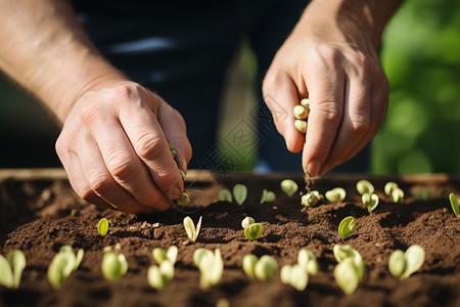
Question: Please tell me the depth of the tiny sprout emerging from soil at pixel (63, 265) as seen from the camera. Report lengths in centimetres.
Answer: 36.5cm

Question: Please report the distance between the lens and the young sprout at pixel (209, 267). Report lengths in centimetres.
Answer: 35.7cm

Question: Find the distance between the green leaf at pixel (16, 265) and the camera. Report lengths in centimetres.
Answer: 37.2cm

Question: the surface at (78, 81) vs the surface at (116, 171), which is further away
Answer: the surface at (78, 81)

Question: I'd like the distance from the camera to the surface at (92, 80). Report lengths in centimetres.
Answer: 50.5cm

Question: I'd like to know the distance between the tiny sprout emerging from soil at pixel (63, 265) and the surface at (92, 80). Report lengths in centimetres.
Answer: 19.6cm

